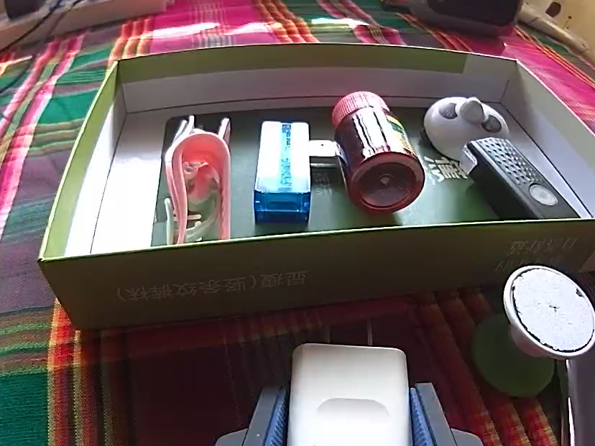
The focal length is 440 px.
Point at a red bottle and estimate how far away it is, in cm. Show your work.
Pixel: (379, 151)
Edges: (341, 164), (408, 138)
Span in the image = √((408 − 341)² + (164 − 138)²) = 72 px
Real span ≈ 2.8 cm
Depth = focal length × real span ÷ span in the image = 440 × 2.8 ÷ 72 = 17.1 cm
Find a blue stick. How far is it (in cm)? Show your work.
Pixel: (283, 172)
Edges: (256, 172), (310, 172)
Span in the image = 310 − 256 = 54 px
Real span ≈ 2.1 cm
Depth = focal length × real span ÷ span in the image = 440 × 2.1 ÷ 54 = 17.1 cm
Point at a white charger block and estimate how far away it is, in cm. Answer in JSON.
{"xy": [350, 420], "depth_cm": 10.7}
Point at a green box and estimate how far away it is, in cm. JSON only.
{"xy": [346, 269], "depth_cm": 13.8}
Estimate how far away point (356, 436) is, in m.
0.105
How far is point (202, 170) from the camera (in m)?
0.146
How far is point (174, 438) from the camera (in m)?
0.117
